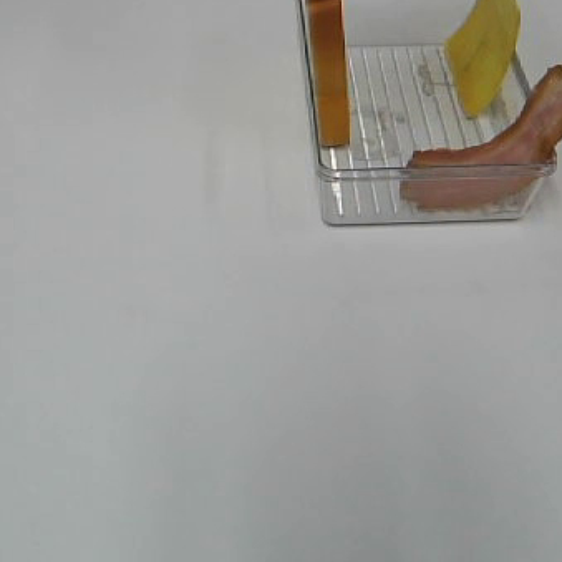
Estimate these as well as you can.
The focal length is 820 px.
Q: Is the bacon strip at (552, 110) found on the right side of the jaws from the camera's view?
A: Yes
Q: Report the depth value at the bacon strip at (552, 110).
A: 451 millimeters
